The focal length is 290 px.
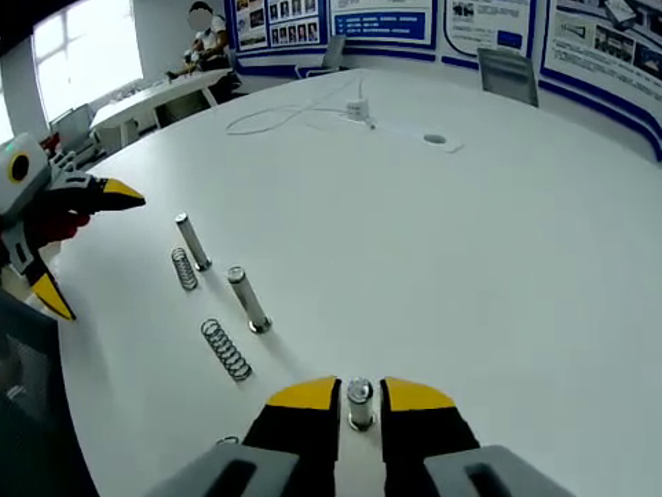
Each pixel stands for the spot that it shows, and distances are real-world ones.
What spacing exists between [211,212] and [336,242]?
0.166m

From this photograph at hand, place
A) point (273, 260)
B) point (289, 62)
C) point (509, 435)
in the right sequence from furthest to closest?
point (289, 62), point (273, 260), point (509, 435)

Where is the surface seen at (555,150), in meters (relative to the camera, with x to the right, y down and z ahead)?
(0.433, -0.193, 0.419)

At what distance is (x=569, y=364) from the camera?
0.487 ft

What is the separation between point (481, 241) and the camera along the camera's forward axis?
0.254m

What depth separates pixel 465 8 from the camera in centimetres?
136.1

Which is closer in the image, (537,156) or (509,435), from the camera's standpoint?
(509,435)

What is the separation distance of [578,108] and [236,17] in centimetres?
447.8

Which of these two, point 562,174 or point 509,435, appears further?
point 562,174

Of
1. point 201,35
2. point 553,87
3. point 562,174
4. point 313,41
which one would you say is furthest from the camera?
point 313,41

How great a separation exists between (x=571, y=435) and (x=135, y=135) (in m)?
2.709

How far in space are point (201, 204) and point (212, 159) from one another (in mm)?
148

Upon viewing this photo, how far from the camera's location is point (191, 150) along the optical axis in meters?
0.502

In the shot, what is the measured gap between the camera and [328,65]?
2372mm

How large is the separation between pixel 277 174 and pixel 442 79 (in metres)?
2.154

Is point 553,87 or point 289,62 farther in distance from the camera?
point 289,62

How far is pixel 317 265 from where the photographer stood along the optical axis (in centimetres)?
25.2

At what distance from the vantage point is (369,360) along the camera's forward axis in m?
0.183

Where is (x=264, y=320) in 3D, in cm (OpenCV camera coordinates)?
(-4.9, 5.2, 20.4)

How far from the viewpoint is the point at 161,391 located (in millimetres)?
170

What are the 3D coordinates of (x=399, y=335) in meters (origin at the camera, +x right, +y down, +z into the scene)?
(0.047, 0.061, 0.193)

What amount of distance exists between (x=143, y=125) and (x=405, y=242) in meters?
4.578

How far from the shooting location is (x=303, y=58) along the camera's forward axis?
281.2 cm
